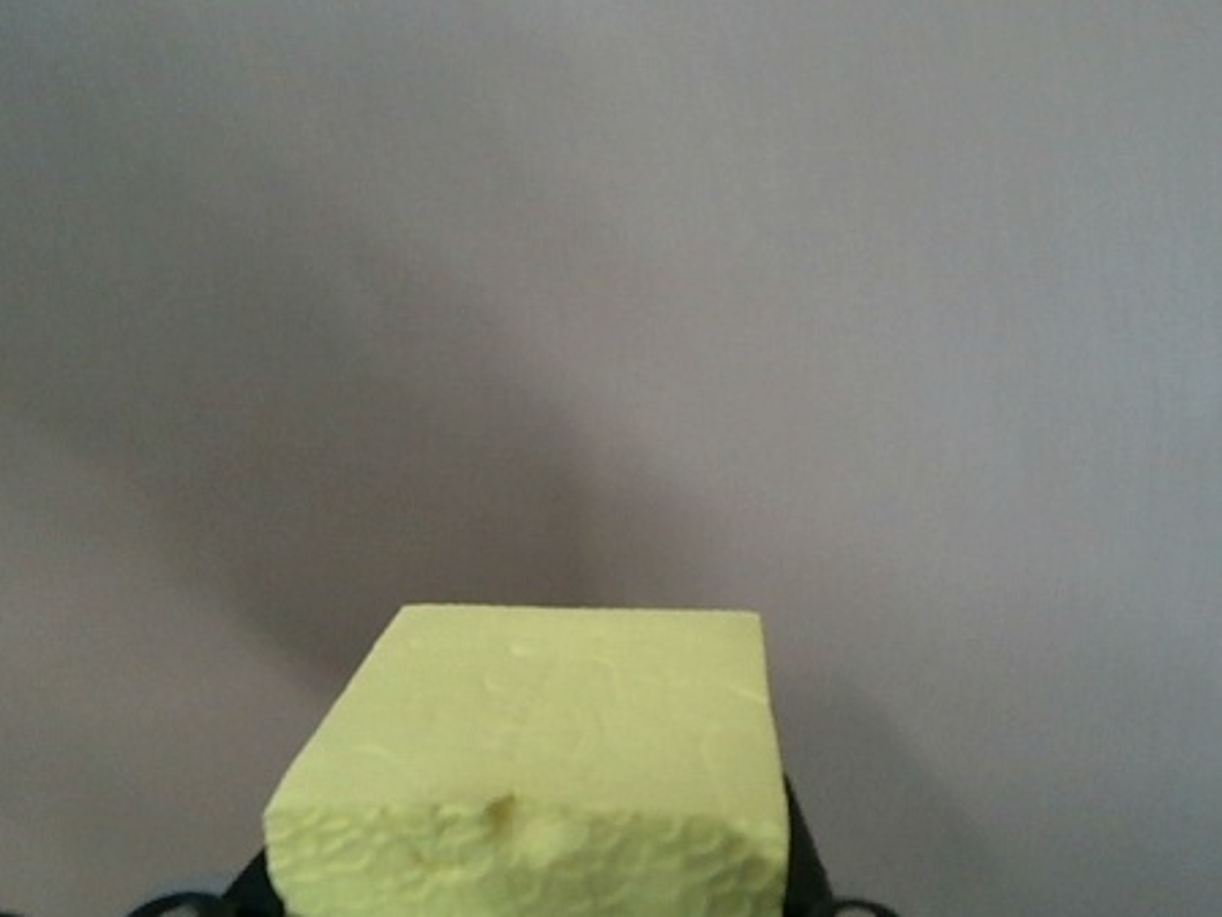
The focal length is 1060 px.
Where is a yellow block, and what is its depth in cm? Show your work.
Position in the image: (525, 833)
Endpoints: (268, 852), (786, 852)
Span in the image = 786 - 268 = 518 px
Actual span ≈ 5.7 cm
Distance = focal length × actual span / span in the image = 1060 × 5.7 / 518 = 11.7 cm
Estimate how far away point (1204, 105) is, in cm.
20.3
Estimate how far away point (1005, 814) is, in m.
0.240
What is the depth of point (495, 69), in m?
0.216
